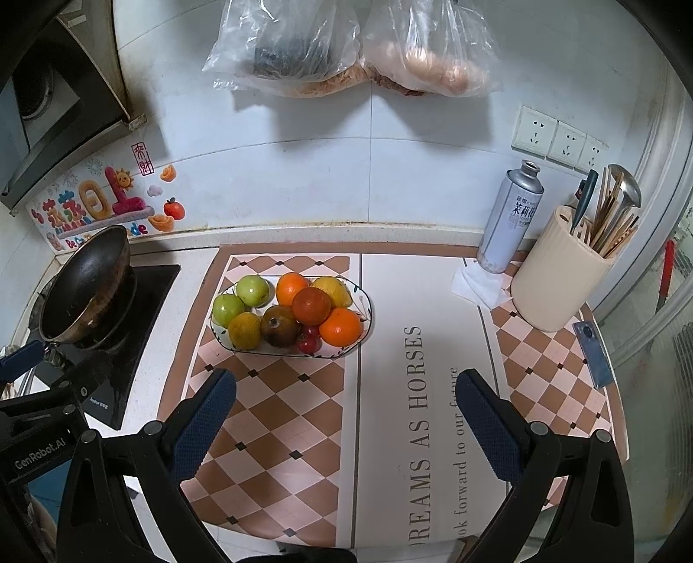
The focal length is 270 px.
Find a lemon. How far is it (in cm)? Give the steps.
Pixel: (336, 289)
Endpoints: (320, 277), (349, 306)
Span in the image = sqrt((349 - 320)**2 + (306 - 277)**2) = 41 px
Real span ~ 6.6 cm
Depth = focal length * real span / span in the image = 270 * 6.6 / 41 = 43.5 cm
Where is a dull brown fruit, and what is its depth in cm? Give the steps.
Pixel: (280, 331)
Endpoints: (269, 308), (289, 346)
Span in the image = sqrt((289 - 269)**2 + (346 - 308)**2) = 43 px
Real span ~ 6.2 cm
Depth = focal length * real span / span in the image = 270 * 6.2 / 43 = 38.9 cm
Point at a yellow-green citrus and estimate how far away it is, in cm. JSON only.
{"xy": [245, 331], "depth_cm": 37.3}
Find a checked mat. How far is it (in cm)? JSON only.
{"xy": [277, 403], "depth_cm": 36.4}
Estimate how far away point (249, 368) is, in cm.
39.9
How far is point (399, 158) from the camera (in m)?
0.42
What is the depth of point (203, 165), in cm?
42.9
